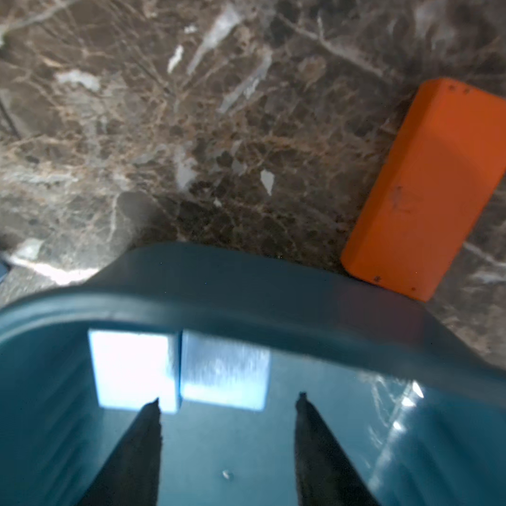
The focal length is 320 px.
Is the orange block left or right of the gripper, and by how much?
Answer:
65 mm to the right
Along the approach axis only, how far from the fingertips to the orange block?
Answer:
32 mm
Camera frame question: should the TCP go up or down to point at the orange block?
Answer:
Up
